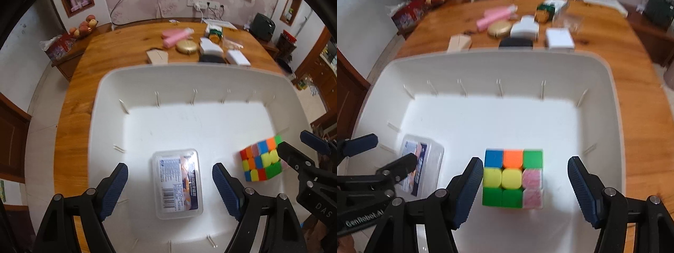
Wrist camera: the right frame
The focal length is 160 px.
<question>will need to grip the puzzle cube near (513, 178), how wide is it
Reply in plain English.</question>
<answer>About 1.8 cm across.</answer>
<question>So which is further, the puzzle cube near (513, 178) or the wooden table near (637, 68)? Reply in plain English.</question>
<answer>The wooden table is farther.</answer>
